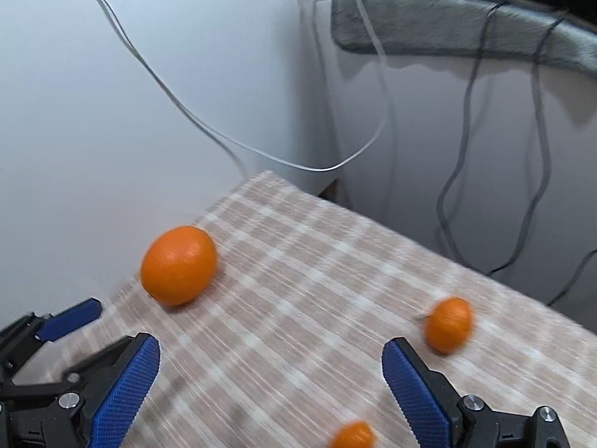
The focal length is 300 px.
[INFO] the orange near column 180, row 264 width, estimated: 7.4 cm
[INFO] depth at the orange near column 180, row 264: 24.1 cm
